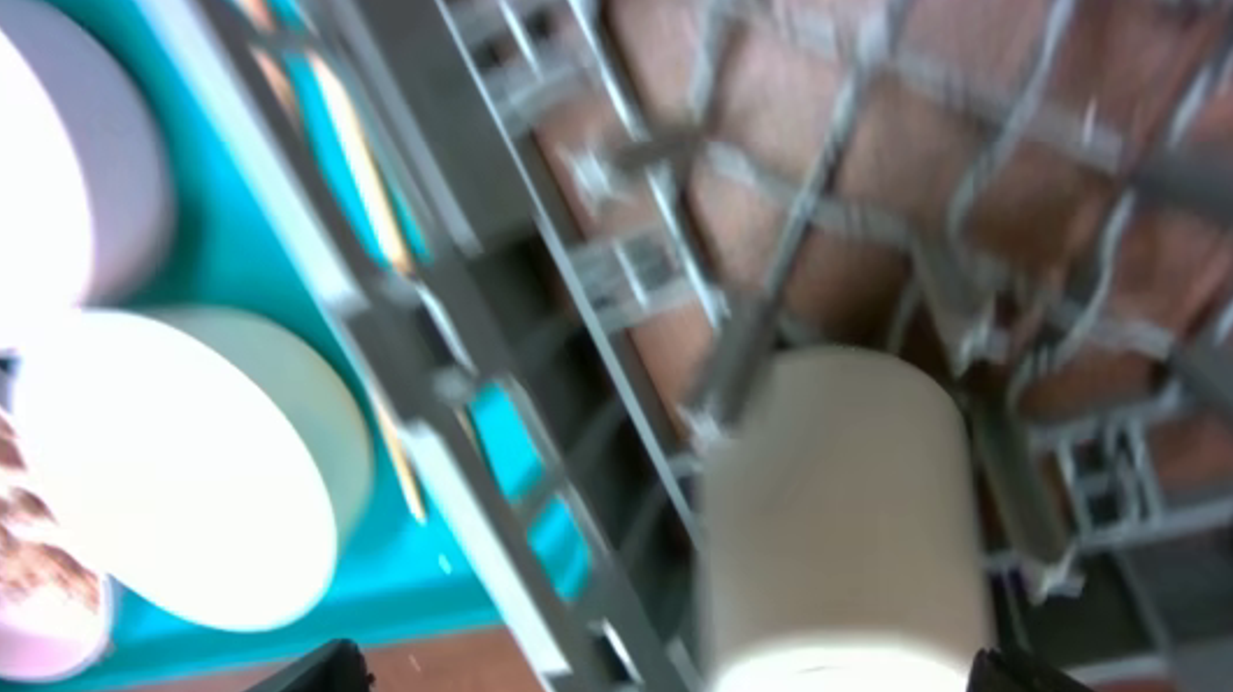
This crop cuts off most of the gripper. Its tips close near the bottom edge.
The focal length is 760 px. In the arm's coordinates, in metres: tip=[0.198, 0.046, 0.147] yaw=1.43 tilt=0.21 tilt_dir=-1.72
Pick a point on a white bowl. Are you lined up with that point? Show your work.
White bowl: pixel (189, 419)
Spot straight below the gripper: (758, 374)
Gap right in the picture: about -0.179 m
Gap up in the picture: about -0.032 m
Picture right, in the arm's axes = (cos(yaw), sin(yaw)) = (cos(1.43), sin(1.43)) = (0.140, 0.990)
Picture up, in the arm's axes = (-sin(yaw), cos(yaw)) = (-0.990, 0.140)
Move = gap right * picture right + gap up * picture up = -0.179 * (0.140, 0.990) + (-0.032) * (-0.990, 0.140) = (0.007, -0.182) m
Goal = tip + move = (0.198, 0.046) + (0.007, -0.182) = (0.205, -0.136) m
Length of the move = sqrt(0.007^2 + (-0.182)^2) = 0.182 m
Lined up (within 0.02 m)? 0.182 >= 0.02, so no
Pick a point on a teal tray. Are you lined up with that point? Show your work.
Teal tray: pixel (405, 595)
Spot straight below the gripper: (758, 374)
Gap right in the picture: about -0.144 m
Gap up in the picture: about -0.131 m
Picture right, in the arm's axes = (cos(yaw), sin(yaw)) = (cos(1.43), sin(1.43)) = (0.140, 0.990)
Picture up, in the arm's axes = (-sin(yaw), cos(yaw)) = (-0.990, 0.140)
Move = gap right * picture right + gap up * picture up = -0.144 * (0.140, 0.990) + (-0.131) * (-0.990, 0.140) = (0.110, -0.161) m
Goal = tip + move = (0.198, 0.046) + (0.110, -0.161) = (0.308, -0.115) m
Length of the move = sqrt(0.110^2 + (-0.161)^2) = 0.195 m
Lined up (within 0.02 m)? 0.195 >= 0.02, so no
